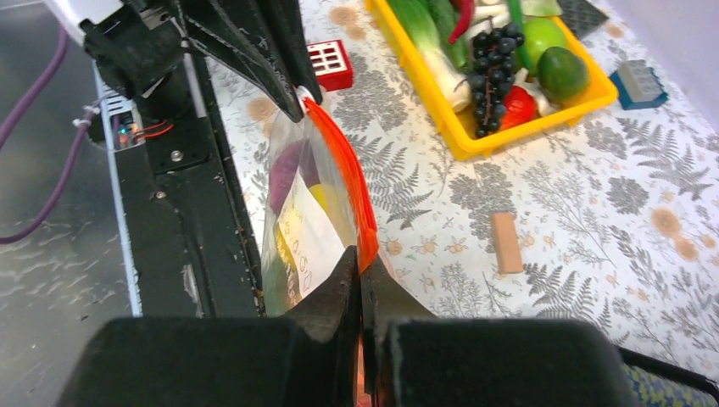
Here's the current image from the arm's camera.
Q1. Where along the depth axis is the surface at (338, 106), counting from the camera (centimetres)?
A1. As far as I can tell, the surface at (338, 106) is 52cm from the camera.

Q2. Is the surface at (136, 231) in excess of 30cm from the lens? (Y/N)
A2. Y

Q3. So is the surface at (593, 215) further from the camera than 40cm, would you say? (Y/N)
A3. Y

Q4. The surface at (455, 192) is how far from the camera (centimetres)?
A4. The camera depth at the surface at (455, 192) is 49cm.

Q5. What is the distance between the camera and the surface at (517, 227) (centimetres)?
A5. The depth of the surface at (517, 227) is 47cm.

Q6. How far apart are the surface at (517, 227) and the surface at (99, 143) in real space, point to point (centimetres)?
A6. As the crow flies, the surface at (517, 227) to the surface at (99, 143) is 55cm.

